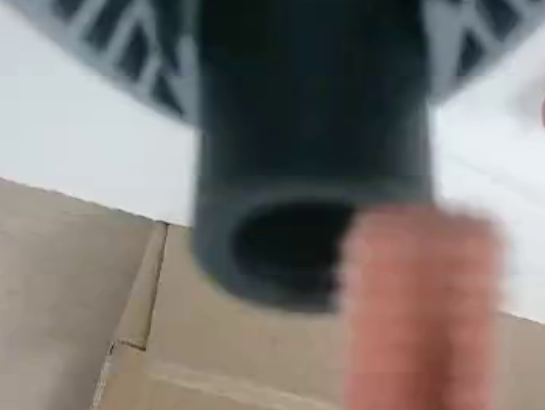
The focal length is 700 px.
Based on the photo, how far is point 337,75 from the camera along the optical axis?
10.4 cm

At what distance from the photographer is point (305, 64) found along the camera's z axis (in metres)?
0.104

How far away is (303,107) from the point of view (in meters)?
0.102

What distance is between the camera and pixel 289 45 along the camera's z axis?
10.5cm

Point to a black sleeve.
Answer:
(312, 132)
